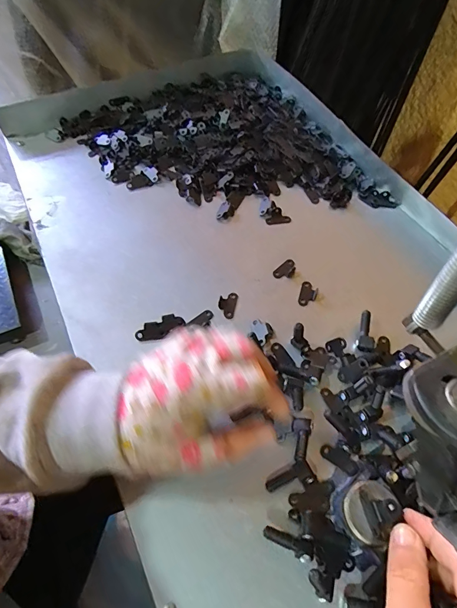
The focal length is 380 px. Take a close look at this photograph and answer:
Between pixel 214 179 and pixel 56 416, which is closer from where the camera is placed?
pixel 56 416

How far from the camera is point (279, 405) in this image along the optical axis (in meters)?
0.242

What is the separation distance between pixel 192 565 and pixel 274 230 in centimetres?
32.3

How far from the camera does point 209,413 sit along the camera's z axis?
0.744 feet

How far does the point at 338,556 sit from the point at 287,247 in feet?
0.924

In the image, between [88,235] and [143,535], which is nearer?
[143,535]

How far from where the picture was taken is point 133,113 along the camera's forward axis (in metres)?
0.548

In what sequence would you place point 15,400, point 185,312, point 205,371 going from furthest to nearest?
point 185,312, point 15,400, point 205,371

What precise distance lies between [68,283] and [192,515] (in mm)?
251

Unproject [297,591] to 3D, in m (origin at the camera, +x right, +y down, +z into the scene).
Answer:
(0.046, 0.191, 0.256)

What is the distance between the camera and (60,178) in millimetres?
483

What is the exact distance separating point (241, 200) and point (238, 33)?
659 mm

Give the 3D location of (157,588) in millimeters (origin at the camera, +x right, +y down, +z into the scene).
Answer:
(-47, 188, 254)

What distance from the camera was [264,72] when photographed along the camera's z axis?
1.922ft

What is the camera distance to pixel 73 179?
19.00 inches

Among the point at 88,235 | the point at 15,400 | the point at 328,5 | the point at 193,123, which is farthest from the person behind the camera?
the point at 328,5

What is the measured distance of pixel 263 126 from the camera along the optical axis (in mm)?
518

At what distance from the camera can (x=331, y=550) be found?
25.9 cm

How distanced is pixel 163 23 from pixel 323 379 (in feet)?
3.561

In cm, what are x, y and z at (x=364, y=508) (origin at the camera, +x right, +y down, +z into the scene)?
(9.2, 13.9, 26.2)

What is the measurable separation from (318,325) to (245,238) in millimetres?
128

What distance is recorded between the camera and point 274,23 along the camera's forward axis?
926mm

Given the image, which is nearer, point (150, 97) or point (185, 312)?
point (185, 312)
